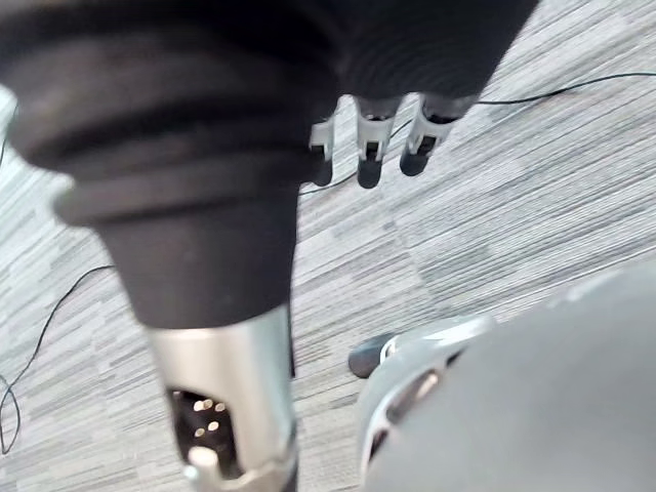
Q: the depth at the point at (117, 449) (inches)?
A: The depth is 32.9 inches.
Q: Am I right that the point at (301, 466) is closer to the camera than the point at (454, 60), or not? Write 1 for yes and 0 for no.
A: 0
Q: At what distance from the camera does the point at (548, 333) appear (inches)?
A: About 5.0 inches from the camera.
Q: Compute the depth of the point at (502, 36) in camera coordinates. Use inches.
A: About 2.5 inches.
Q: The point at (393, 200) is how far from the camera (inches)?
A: Roughly 24.3 inches.
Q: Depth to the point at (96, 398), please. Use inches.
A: It's roughly 35.7 inches from the lens.
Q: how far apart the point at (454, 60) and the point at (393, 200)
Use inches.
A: About 22.5 inches apart.
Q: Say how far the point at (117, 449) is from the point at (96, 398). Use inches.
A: Approximately 6.5 inches.
